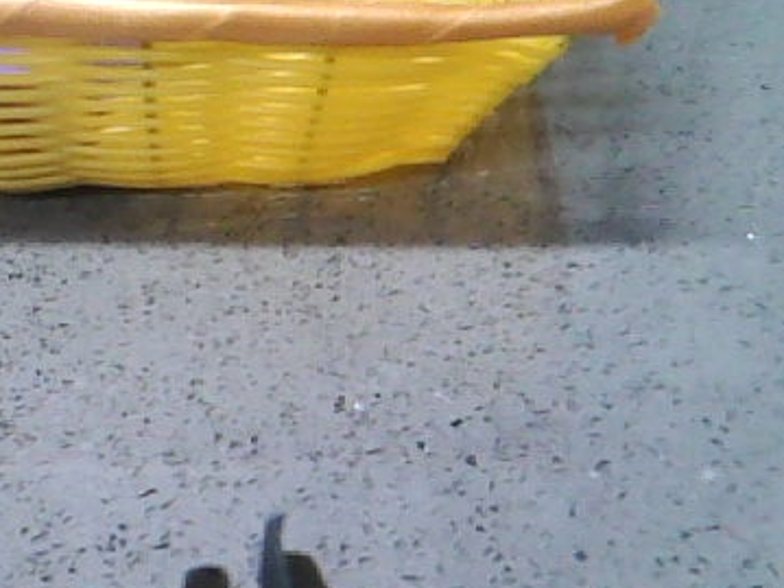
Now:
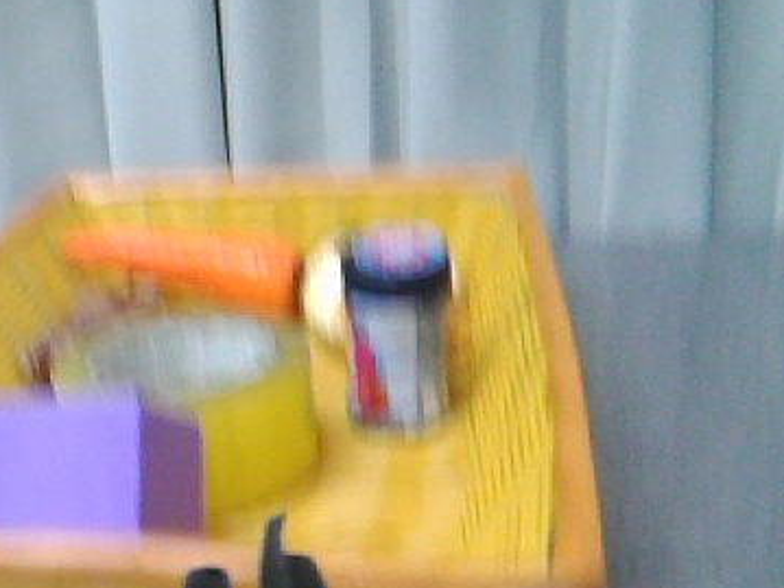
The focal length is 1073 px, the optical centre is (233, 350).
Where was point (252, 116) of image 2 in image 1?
out of view
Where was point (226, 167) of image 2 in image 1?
out of view
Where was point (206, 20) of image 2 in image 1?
out of view
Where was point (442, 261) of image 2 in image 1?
out of view
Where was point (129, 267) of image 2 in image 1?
out of view
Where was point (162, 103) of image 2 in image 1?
out of view
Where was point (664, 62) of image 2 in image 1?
out of view
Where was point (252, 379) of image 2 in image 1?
out of view
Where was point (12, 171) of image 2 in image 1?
out of view
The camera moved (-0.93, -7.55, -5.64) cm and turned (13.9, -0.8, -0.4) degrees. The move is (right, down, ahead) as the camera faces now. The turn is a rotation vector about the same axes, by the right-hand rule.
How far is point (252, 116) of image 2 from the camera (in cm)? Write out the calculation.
Same point in image 1: out of view, so can't triangulate
Depth ≈ 76.0 cm
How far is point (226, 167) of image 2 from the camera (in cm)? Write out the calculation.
Same point in image 1: out of view, so can't triangulate
Depth ≈ 78.1 cm
